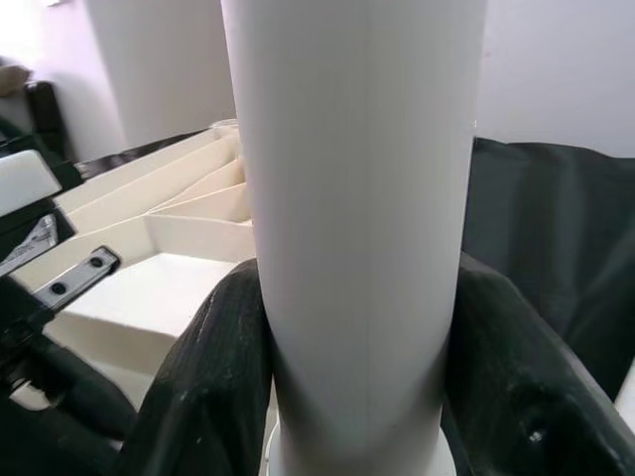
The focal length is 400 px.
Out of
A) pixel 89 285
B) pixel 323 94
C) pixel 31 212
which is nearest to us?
pixel 323 94

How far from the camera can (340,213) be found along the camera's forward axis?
0.055 metres

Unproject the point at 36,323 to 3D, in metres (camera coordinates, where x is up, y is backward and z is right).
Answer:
(-0.033, -0.142, -0.101)

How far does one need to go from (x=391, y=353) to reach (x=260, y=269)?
0.025 meters

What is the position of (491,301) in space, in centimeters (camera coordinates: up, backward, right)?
(-1.2, -6.6, 2.8)

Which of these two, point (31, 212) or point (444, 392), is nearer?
point (444, 392)

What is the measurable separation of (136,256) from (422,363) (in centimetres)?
32.5

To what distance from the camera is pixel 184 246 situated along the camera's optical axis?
350 mm

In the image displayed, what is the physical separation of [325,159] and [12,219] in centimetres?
10.8

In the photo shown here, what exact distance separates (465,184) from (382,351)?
28 millimetres

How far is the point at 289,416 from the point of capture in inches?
2.94

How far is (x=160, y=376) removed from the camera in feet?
0.203

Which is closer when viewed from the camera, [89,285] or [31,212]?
[31,212]

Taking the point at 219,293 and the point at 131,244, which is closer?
the point at 219,293

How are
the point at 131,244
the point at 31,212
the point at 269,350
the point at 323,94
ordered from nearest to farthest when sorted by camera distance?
the point at 323,94 → the point at 269,350 → the point at 31,212 → the point at 131,244

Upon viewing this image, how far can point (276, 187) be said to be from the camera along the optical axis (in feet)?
0.190

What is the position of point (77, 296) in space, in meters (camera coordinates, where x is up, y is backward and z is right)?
(-0.026, -0.161, -0.097)

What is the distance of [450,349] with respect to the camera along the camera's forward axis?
0.071 meters

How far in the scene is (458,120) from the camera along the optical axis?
0.056 m

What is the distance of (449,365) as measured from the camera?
72 millimetres

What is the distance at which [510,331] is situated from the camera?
6.1cm

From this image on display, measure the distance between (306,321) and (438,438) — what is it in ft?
0.139

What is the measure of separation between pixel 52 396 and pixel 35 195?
3.16 inches
